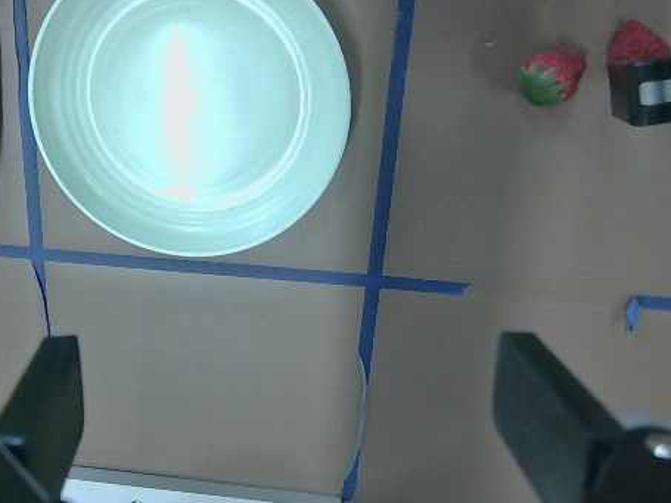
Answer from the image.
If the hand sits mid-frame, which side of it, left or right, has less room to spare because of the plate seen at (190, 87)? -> Left.
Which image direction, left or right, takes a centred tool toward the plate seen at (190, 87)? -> Left.
